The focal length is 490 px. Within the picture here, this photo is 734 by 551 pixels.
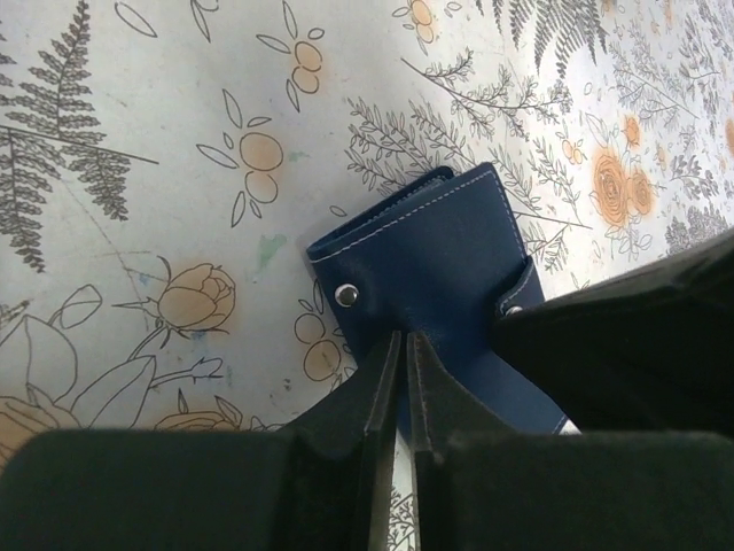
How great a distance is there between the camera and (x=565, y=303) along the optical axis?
13.3 cm

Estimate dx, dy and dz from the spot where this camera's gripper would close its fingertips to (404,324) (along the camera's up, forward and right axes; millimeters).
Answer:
(5, 4, 1)

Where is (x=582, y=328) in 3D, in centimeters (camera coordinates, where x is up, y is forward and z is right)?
(-1.4, 12.4, 5.6)

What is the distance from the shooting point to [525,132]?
221mm

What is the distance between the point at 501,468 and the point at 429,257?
0.127 meters

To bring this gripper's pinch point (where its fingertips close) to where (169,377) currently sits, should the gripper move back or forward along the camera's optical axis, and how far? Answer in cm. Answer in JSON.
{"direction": "back", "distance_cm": 3.0}

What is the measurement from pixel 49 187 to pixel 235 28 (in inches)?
2.57

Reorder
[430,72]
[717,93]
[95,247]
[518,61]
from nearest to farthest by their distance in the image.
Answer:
[95,247]
[430,72]
[518,61]
[717,93]

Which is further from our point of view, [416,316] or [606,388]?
[416,316]

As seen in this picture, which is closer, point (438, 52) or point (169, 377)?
point (169, 377)

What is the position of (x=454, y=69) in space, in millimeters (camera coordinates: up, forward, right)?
(82, 195, 35)

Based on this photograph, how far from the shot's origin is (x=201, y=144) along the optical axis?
0.130m

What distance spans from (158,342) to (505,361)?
104mm

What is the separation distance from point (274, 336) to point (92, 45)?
0.264ft

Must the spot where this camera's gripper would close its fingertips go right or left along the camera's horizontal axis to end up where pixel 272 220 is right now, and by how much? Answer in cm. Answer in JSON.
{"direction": "left", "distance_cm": 3.7}

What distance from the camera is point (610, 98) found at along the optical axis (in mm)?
282

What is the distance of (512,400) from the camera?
17.1 centimetres

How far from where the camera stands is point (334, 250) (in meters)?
0.142

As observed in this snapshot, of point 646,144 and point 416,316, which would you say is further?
point 646,144

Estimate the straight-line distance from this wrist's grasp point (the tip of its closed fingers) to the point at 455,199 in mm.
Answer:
51

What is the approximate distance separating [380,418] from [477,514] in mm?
54

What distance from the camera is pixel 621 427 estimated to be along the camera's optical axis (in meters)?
0.124

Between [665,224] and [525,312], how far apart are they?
23.2 cm

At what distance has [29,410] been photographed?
0.103m

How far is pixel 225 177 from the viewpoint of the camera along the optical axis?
13.3 cm

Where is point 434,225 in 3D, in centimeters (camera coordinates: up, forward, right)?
(1.6, 15.8, 2.2)

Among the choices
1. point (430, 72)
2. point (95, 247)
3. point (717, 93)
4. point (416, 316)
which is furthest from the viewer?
point (717, 93)
